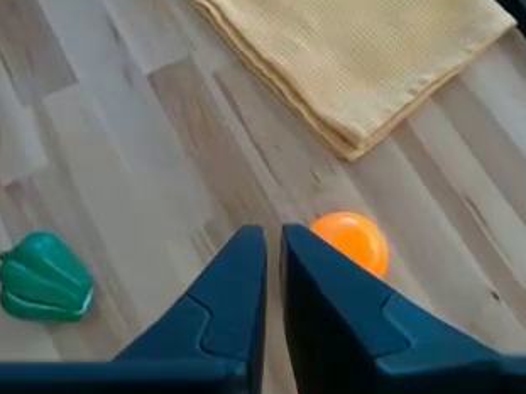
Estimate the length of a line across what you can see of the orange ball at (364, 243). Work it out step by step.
Real size: about 4.7 cm
Edge pixels: (325, 215), (387, 259)
Size in the image = sqrt((387 - 325)^2 + (259 - 215)^2) = 76 px
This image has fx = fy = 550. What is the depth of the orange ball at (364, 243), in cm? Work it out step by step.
Depth = focal length * real size / size in the image = 550 * 4.7 / 76 = 34.0 cm
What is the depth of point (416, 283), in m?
0.368
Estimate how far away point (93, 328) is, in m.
0.348
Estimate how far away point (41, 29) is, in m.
0.429
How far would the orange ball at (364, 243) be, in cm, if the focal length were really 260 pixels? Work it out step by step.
Depth = focal length * real size / size in the image = 260 * 4.7 / 76 = 16.1 cm
